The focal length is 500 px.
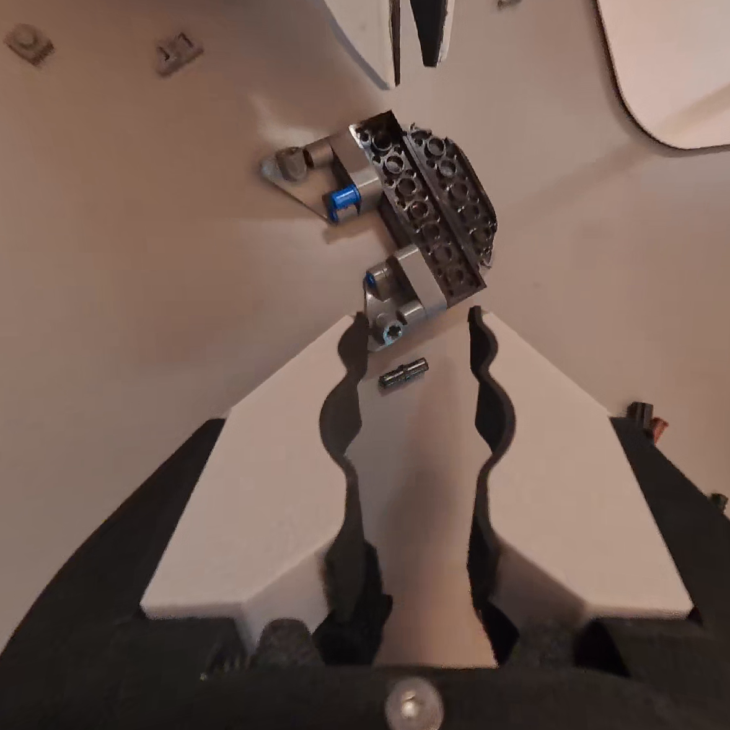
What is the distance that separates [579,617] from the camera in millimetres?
60

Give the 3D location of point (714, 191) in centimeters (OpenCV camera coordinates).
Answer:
(14.8, -7.3, 19.4)

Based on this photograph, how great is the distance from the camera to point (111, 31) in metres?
0.160

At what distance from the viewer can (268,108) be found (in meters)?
0.166

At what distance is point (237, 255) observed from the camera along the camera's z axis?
161 mm

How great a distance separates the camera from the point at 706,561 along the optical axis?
0.208ft

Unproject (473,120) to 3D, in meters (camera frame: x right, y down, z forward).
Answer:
(0.041, -0.089, 0.178)

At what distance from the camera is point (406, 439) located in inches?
6.48

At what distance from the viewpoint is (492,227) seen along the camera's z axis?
0.536ft

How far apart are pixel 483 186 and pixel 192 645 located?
0.493ft

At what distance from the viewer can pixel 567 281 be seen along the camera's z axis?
0.179m

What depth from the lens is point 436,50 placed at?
13.7cm

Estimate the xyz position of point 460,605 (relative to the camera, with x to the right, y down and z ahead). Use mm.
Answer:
(33, 80, 163)
